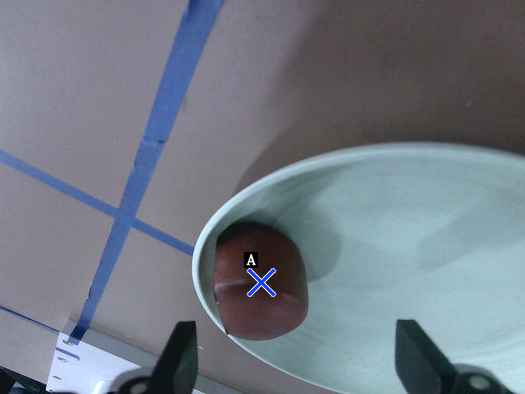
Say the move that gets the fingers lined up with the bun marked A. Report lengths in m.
0.014 to the left, then 0.024 up
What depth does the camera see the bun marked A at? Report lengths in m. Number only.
0.154
